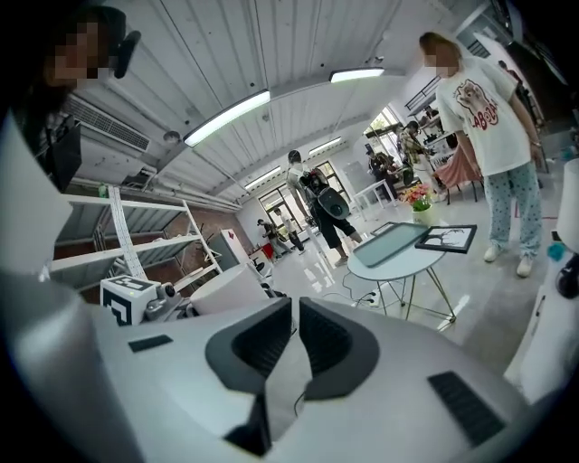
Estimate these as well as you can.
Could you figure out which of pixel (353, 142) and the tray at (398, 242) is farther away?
Pixel (353, 142)

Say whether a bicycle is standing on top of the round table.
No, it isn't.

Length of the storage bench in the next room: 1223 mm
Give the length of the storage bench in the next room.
1223 mm

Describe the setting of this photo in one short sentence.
It is a large indoor room with a white ribbed ceiling, strip lights and several people.

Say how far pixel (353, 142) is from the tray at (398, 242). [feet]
~18.1 ft

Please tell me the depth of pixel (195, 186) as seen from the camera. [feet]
~9.0 ft

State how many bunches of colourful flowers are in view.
One bunch.

